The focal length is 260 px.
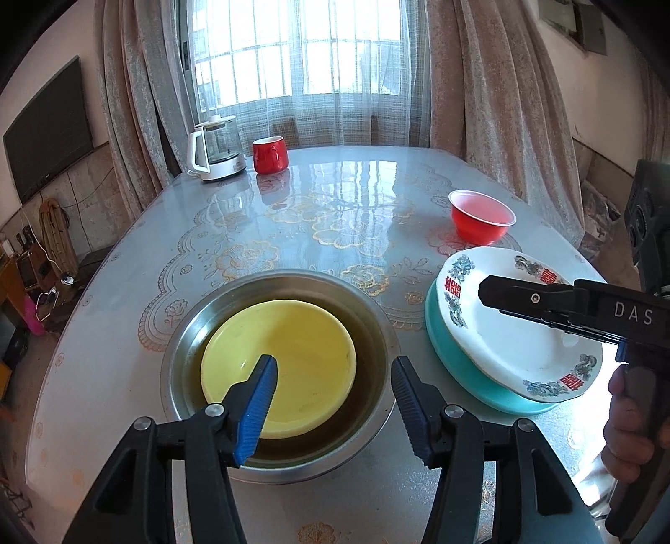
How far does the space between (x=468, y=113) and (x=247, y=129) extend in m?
0.92

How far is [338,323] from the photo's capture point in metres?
0.20

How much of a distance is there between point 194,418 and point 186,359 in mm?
127

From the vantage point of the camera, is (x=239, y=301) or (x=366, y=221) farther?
(x=366, y=221)

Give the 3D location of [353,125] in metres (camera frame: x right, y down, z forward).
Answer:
(0.086, -0.719, 0.937)

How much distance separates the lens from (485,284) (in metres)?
0.13

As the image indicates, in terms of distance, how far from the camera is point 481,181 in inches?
22.24

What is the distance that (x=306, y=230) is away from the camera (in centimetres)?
38.0

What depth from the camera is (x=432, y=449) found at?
6.4 centimetres

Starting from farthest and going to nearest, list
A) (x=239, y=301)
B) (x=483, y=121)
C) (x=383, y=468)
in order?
(x=483, y=121) → (x=239, y=301) → (x=383, y=468)

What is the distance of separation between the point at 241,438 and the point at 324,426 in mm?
99

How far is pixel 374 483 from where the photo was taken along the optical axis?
14.6 centimetres

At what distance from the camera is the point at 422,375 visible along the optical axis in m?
0.21

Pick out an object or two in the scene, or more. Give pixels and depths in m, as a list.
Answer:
- steel basin (379, 318): 0.188 m

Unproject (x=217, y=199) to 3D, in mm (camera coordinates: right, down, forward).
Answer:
(-256, -205, 501)

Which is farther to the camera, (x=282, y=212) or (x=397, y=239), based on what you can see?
(x=282, y=212)

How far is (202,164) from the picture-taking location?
21.08 inches

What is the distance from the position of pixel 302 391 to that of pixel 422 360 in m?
0.11
